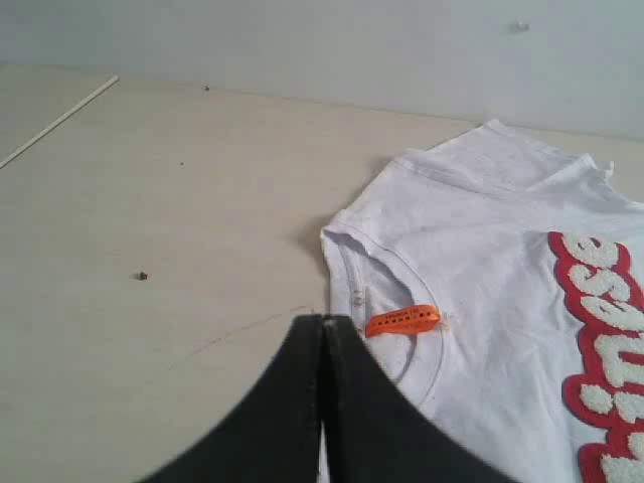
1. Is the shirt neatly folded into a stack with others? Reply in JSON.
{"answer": "no"}
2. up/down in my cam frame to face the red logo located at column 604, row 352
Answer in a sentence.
Shift down, then it points at the red logo located at column 604, row 352.
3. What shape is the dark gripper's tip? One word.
Pointed
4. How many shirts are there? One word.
One
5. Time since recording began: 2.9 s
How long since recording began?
It has been 2.9 s since recording began.
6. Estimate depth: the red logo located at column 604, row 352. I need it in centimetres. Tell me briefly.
34.4 cm from the camera.
